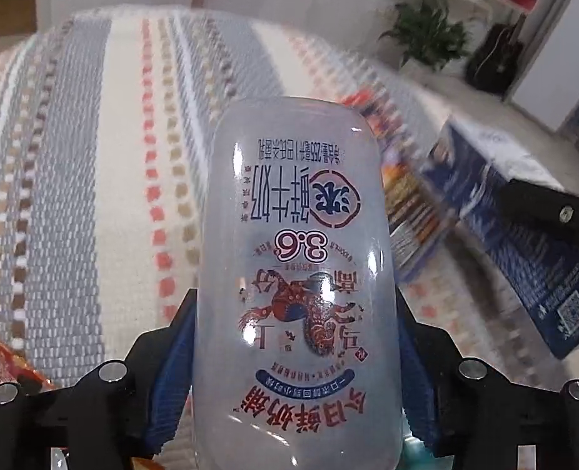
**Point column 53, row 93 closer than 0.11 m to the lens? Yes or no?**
no

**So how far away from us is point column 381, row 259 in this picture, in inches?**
3.8 in

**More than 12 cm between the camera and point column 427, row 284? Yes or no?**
yes

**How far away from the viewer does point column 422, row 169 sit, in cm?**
18.8 cm

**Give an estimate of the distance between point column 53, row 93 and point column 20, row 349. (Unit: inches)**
6.1 in

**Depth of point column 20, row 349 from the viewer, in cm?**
12.1 cm

